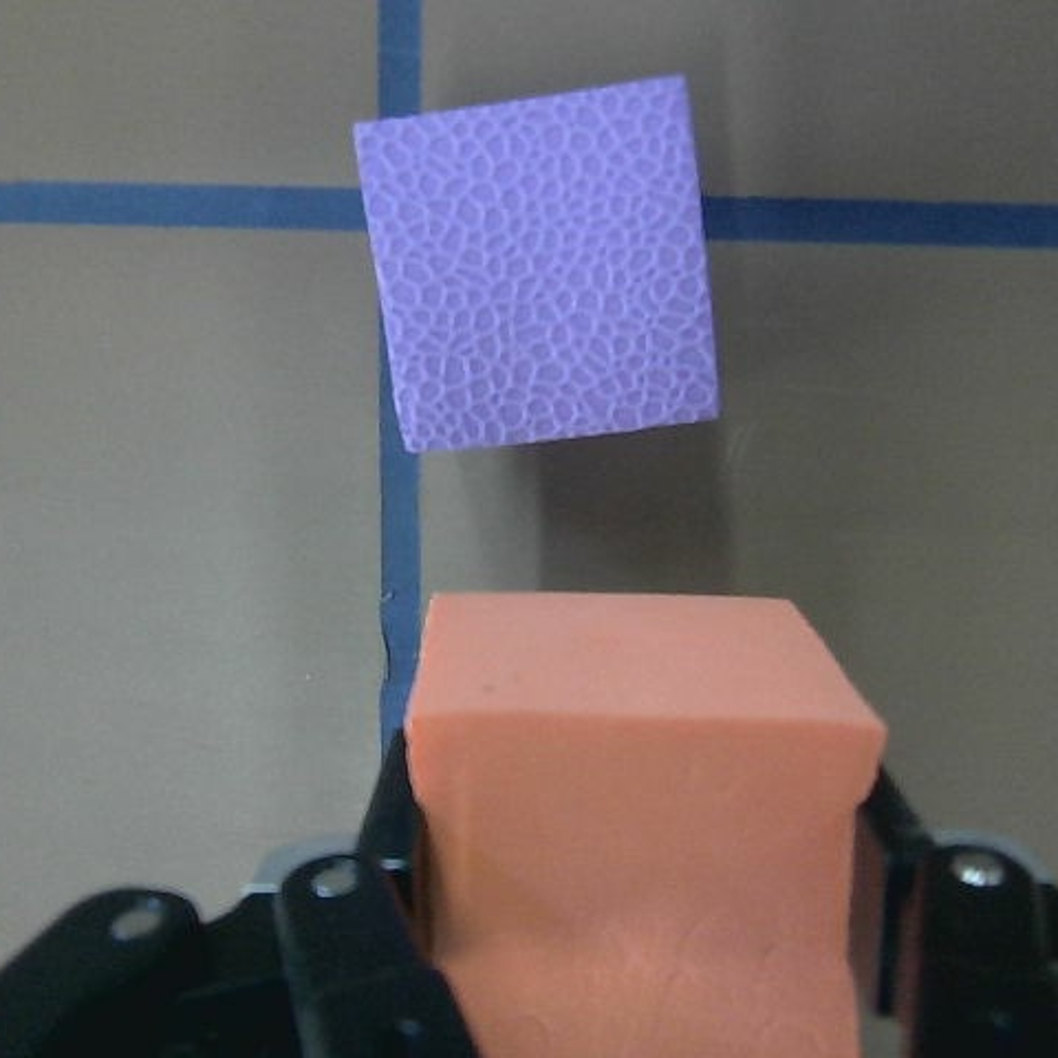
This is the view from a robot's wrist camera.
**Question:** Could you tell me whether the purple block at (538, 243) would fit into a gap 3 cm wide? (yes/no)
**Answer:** no

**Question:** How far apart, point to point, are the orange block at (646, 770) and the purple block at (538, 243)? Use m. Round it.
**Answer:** 0.10 m

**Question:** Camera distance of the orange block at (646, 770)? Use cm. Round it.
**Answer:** 13 cm

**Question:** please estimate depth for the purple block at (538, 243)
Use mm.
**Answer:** 179 mm

